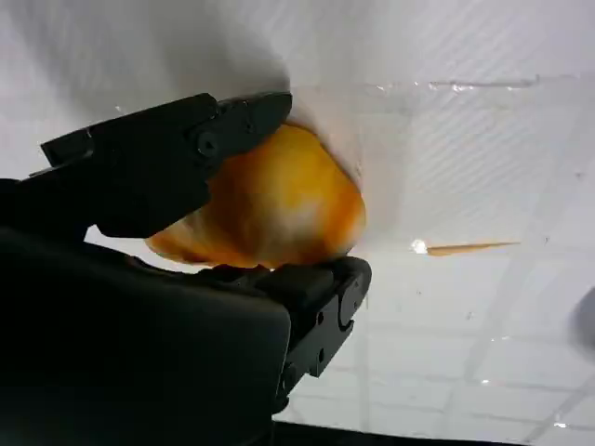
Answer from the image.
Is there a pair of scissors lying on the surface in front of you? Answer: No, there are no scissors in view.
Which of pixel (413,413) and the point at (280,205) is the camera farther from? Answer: Pixel (413,413)
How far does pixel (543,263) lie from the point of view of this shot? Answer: 186 mm
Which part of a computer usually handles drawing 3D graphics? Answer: The graphics processor (GPU)
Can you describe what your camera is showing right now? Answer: My black gripper is holding a rounded, shiny orange-brown item with a pale patch over a white, lined surface that has a thin orange streak on it.
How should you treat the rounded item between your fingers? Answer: Hold it gently and steadily, since squeezing too hard could squash it or make it slip.
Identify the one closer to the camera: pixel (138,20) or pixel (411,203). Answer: Pixel (138,20)
